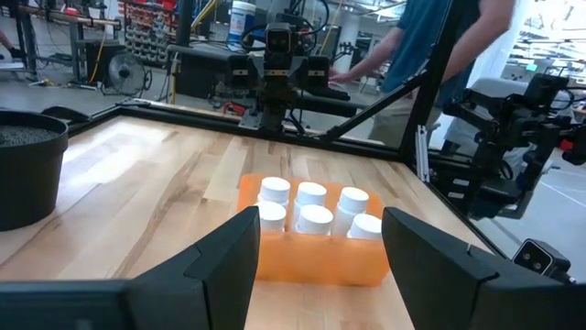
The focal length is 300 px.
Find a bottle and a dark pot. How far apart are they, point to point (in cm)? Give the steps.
Bottle: pixel (352, 202), depth: about 38.0 cm
Dark pot: pixel (33, 133), depth: about 33.5 cm
Offset in the image plane: about 38.3 cm
Depth offset = 38.0 - 33.5 = 4.5 cm
Distance = sqrt(offset in the image plane^2 + depth offset^2) = sqrt(38.3^2 + 4.5^2) = 38.6 cm
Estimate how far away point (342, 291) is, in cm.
33.2
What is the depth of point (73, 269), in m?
0.282
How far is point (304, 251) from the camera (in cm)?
31.1
